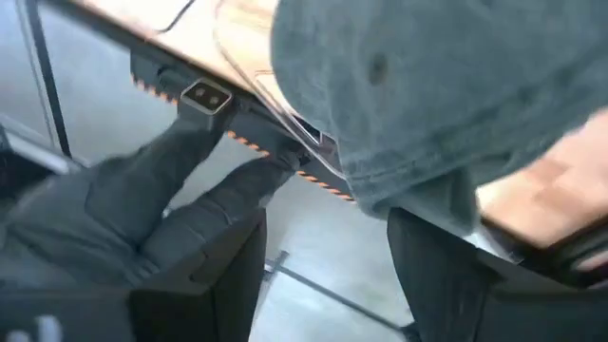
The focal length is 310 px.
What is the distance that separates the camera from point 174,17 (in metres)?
0.342

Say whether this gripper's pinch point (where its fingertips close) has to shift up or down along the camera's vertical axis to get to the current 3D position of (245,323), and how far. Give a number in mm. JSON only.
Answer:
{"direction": "down", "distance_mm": 20}

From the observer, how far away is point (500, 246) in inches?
14.38

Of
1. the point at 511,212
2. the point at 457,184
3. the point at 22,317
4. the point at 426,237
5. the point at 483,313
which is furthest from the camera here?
the point at 511,212

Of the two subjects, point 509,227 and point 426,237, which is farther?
point 509,227

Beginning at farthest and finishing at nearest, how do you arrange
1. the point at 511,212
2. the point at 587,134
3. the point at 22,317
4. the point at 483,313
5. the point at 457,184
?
the point at 511,212
the point at 587,134
the point at 457,184
the point at 483,313
the point at 22,317

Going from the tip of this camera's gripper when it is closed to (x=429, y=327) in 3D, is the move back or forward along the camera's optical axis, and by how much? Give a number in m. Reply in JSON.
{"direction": "back", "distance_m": 0.024}

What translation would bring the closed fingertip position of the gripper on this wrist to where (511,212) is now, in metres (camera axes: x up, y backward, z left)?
(-0.028, -0.243, -0.229)

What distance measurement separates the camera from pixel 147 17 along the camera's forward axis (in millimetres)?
353

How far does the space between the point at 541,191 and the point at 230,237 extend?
370 mm

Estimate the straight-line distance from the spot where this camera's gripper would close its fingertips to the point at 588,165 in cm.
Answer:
32.8

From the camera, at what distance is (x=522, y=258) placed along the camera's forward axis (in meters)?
0.357

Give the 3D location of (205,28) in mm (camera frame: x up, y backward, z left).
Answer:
(157, -337, 108)

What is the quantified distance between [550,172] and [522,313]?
341 mm

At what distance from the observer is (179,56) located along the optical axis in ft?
1.220

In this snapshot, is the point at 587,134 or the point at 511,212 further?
the point at 511,212

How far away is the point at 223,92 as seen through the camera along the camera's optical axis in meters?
0.365

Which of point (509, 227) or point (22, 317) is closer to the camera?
point (22, 317)

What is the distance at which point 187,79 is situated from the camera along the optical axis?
365 mm

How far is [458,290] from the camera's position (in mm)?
70

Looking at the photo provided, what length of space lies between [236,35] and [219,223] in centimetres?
36.8

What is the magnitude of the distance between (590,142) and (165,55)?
1.496ft

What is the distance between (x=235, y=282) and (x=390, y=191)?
0.064 meters

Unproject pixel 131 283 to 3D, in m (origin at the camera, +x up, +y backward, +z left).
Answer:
(-0.168, -0.461, 0.260)

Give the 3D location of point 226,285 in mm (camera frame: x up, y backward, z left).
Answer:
(-24, -64, 16)

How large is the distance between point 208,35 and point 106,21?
144 mm

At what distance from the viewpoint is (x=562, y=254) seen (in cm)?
32.9
